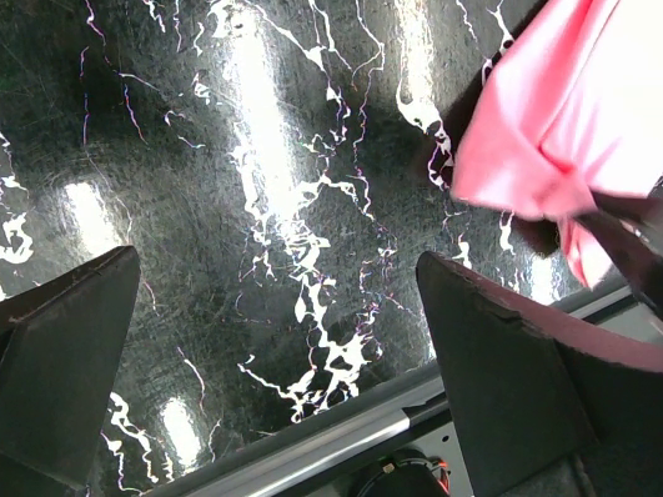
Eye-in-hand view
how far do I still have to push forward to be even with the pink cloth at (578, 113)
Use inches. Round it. 6 inches
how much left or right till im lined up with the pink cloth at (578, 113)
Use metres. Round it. Right by 0.18 metres
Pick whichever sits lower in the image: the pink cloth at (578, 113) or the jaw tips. The jaw tips
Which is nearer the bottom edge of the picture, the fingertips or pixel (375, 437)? Pixel (375, 437)
